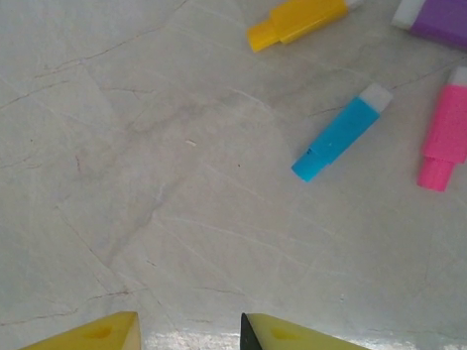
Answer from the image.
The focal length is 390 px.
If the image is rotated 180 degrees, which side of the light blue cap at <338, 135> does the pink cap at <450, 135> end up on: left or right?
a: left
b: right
a
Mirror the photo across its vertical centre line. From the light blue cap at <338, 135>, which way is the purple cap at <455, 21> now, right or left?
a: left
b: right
a
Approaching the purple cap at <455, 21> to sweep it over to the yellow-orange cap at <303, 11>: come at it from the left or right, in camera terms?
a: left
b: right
b
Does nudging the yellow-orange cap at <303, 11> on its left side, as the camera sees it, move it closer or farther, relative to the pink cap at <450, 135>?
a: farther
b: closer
b
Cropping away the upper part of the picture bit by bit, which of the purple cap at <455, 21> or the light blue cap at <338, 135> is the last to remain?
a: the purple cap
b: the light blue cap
b
